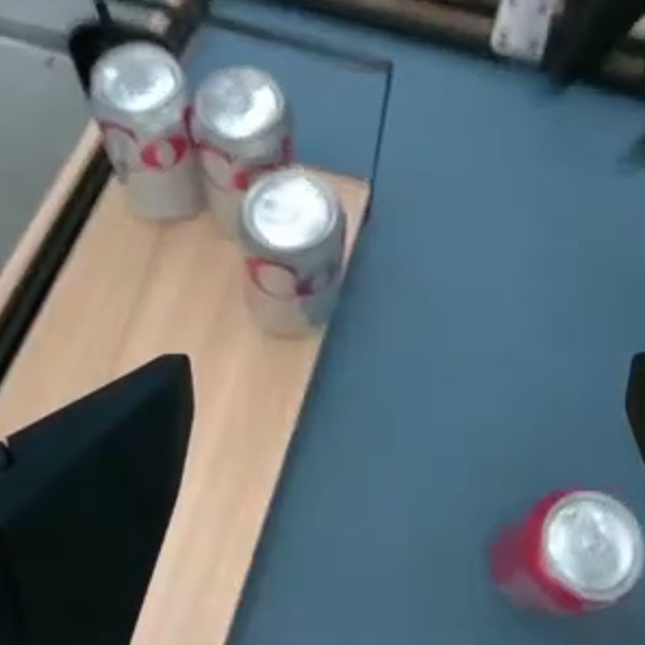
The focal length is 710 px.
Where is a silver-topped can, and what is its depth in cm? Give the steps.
Pixel: (239, 103)
Edge pixels: (200, 158), (292, 138)
Size in the image = sqrt((292 - 200)^2 + (158 - 138)^2) = 94 px
Real size ≈ 6.3 cm
Depth = focal length * real size / size in the image = 710 * 6.3 / 94 = 47.6 cm
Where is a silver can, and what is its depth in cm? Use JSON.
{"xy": [137, 92], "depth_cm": 45.5}
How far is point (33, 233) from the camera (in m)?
0.578
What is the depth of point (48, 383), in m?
0.486
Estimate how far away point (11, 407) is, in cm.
47.7
